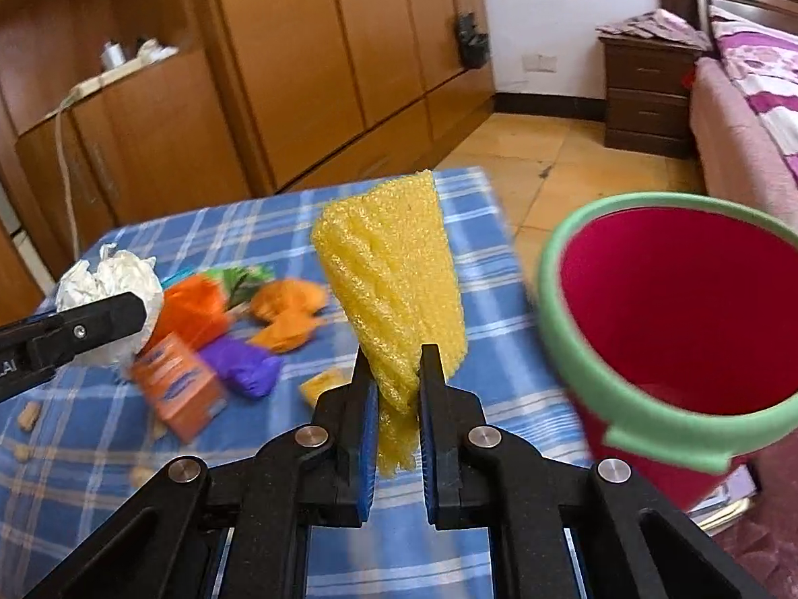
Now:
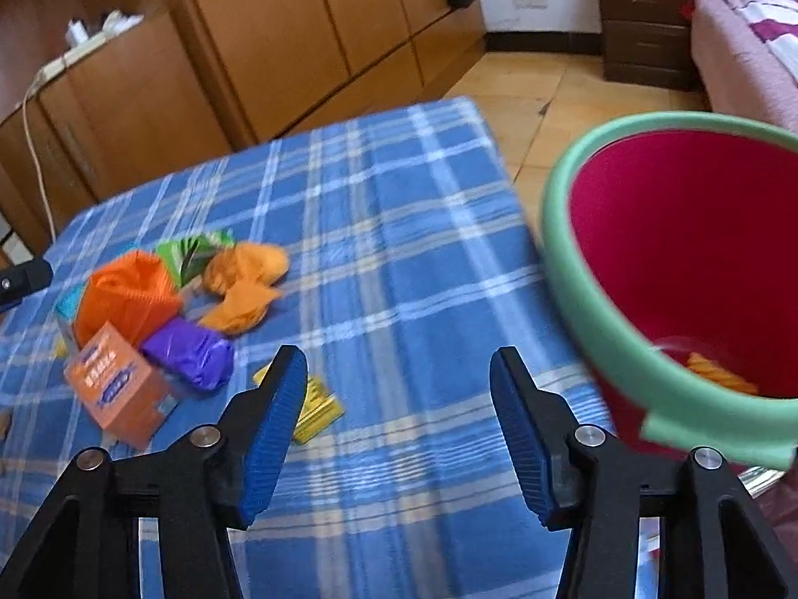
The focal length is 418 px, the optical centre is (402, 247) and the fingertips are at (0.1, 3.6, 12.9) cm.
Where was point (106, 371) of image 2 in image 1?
[170, 372]
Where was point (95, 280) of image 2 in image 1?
[168, 295]
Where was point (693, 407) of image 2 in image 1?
[646, 422]
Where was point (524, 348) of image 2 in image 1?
[518, 376]
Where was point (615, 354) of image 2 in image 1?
[585, 380]
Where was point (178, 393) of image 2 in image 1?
[226, 398]
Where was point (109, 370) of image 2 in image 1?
[174, 372]
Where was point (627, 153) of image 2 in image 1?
[616, 226]
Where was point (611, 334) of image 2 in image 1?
[582, 365]
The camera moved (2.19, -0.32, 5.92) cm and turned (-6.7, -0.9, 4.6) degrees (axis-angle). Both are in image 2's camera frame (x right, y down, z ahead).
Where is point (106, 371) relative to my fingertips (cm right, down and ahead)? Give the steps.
In image 1: (170, 372)
Lens distortion: too large to triangulate
Estimated depth: about 17.1 cm
Right of the camera: about -15.5 cm
Down from the camera: about 6.5 cm
Offset = (right, down, depth) - fingertips = (-15.5, 6.5, 17.1) - (0.1, 3.6, 12.9) = (-15.6, 2.9, 4.2) cm
Between the fingers? no
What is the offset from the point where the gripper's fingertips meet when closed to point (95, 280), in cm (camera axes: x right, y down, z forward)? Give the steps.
In image 1: (168, 295)
Lens distortion: too large to triangulate
Estimated depth: about 18.0 cm
Right of the camera: about -16.5 cm
Down from the camera: about 1.8 cm
Offset = (right, down, depth) - fingertips = (-16.5, 1.8, 18.0) - (0.1, 3.6, 12.9) = (-16.6, -1.8, 5.1) cm
Between the fingers? no
